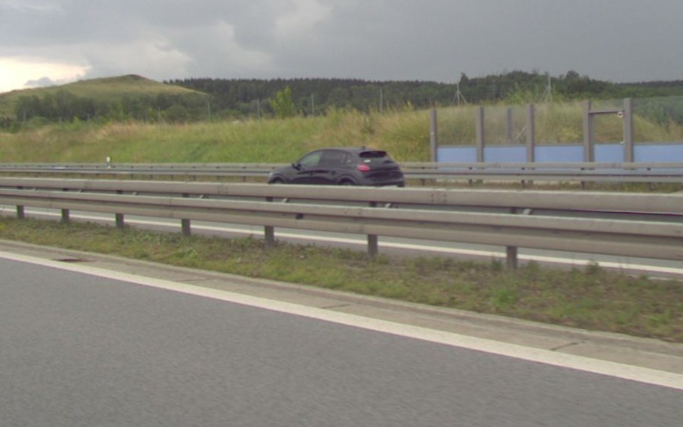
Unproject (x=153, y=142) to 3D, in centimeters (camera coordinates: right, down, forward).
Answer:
(-1113, -414, 4617)

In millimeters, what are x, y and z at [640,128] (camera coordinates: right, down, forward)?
(10233, -2796, 25370)

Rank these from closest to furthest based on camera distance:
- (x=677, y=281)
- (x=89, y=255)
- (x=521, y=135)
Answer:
1. (x=677, y=281)
2. (x=89, y=255)
3. (x=521, y=135)

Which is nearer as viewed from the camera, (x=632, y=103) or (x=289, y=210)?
(x=289, y=210)

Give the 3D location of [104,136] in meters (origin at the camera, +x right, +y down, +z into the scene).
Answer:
(-15.66, -5.05, 51.60)

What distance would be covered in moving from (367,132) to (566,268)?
84.3 ft

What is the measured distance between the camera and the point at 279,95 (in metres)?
52.0

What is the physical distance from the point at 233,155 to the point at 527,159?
18361mm

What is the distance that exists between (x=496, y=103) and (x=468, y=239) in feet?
75.9

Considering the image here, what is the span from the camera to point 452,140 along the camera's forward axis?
29.4 metres

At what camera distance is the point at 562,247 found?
23.3 ft

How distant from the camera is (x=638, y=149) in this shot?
21.7m

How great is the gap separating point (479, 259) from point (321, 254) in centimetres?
208

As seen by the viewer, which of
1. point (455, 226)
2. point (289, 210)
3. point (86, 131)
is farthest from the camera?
point (86, 131)

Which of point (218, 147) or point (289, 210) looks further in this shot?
point (218, 147)

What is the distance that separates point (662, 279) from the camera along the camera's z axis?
727 cm

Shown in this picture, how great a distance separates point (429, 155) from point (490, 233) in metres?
21.9

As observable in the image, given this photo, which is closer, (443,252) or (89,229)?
(443,252)

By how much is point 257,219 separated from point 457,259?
276 cm

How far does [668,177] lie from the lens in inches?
778

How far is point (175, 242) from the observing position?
12068mm

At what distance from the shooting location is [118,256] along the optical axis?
38.4ft

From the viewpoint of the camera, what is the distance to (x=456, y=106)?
3089 cm
